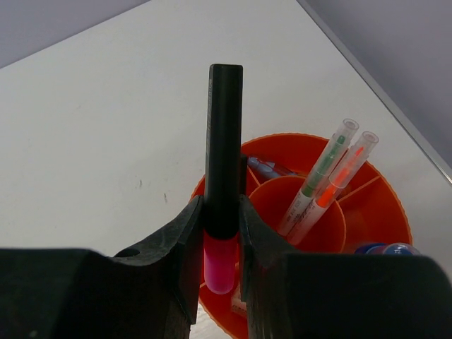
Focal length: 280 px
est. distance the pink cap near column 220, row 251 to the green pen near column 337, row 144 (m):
0.079
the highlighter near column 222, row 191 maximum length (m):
0.111
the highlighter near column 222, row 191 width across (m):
0.015
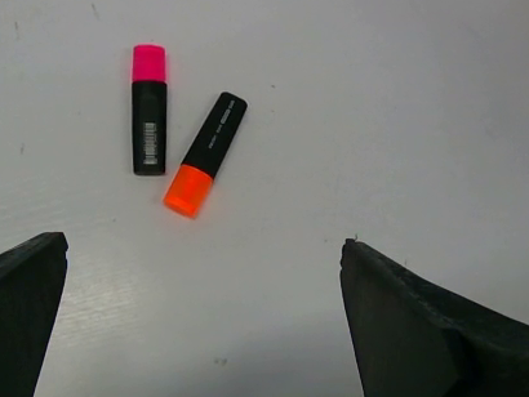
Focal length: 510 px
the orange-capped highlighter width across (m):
0.026
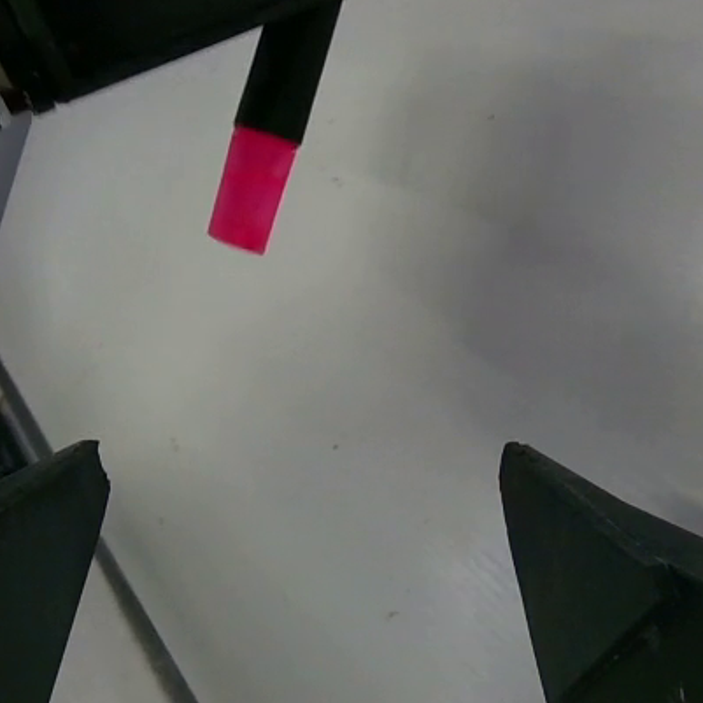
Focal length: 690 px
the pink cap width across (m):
0.017
